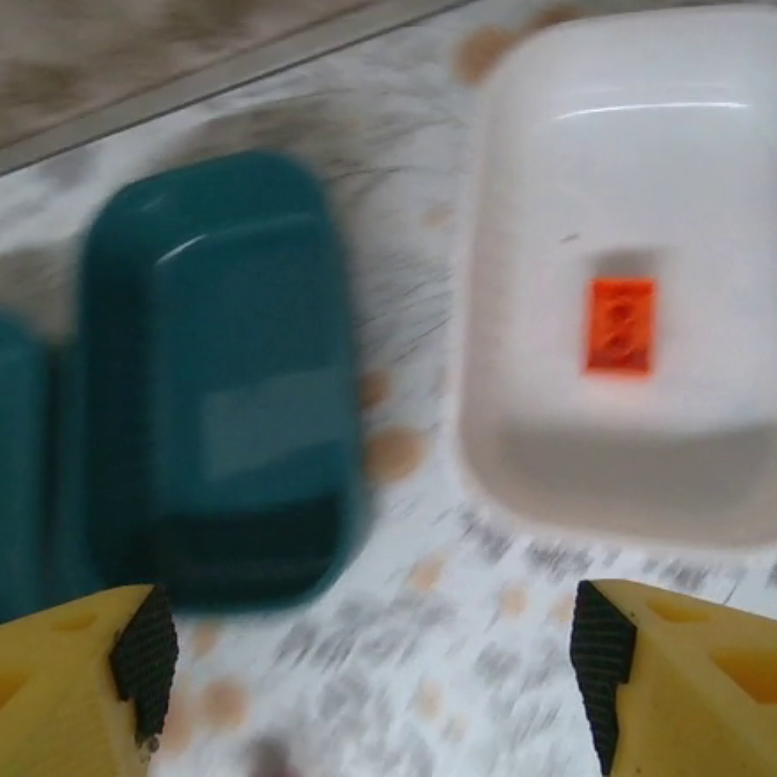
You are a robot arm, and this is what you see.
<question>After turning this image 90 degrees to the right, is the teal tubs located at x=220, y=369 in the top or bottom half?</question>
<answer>Top.</answer>
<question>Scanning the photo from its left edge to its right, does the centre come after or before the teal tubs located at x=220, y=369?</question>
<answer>After.</answer>
